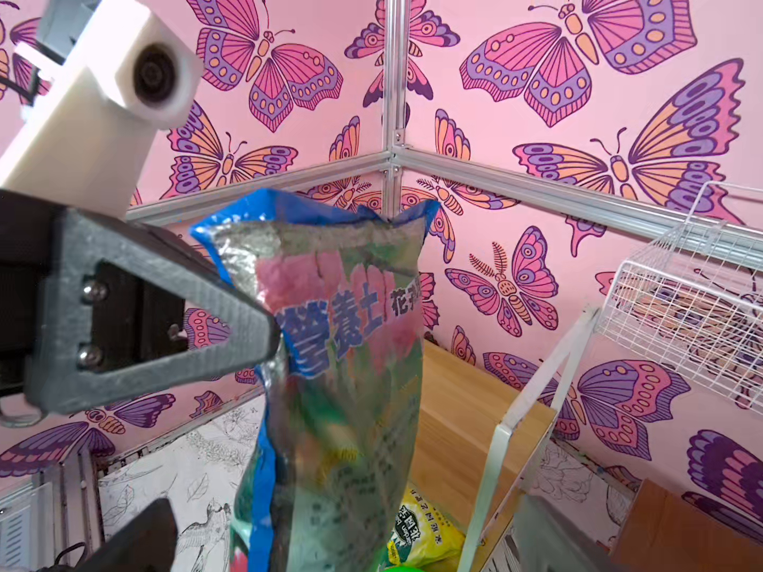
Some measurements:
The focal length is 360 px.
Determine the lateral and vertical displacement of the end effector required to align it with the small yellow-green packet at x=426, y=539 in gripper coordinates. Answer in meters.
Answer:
It's 0.100m to the right and 0.366m down in the gripper's frame.
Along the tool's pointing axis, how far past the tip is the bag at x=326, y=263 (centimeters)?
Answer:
About 5.5cm along the axis.
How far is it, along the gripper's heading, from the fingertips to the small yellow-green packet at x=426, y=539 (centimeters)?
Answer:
Estimated 23.6cm.
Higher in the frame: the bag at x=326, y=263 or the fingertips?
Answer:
The bag at x=326, y=263 is higher in the frame.
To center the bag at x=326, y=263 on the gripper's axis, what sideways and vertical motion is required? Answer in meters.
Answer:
To line the gripper up with the bag at x=326, y=263 in its own frame, it should move 0.008m to the left and 0.047m up.
